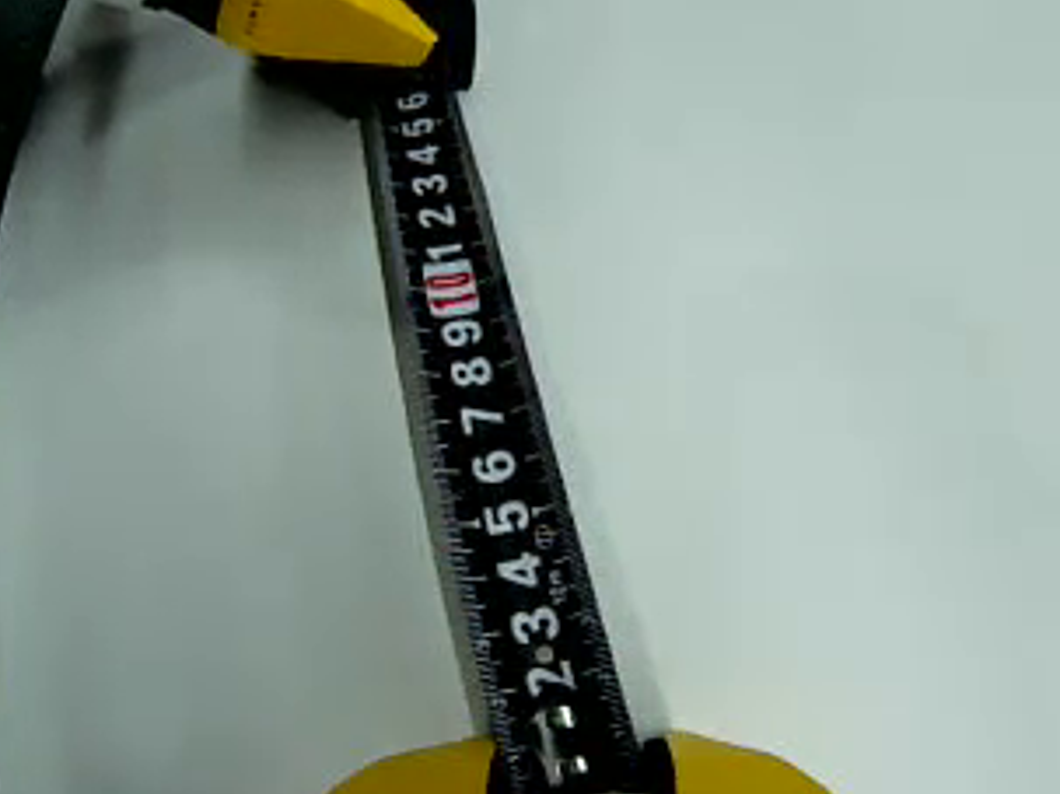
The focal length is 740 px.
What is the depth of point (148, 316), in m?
0.16
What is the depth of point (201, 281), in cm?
16.6
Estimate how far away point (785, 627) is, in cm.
13.3
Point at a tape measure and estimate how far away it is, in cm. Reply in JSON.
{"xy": [509, 547], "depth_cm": 12.2}
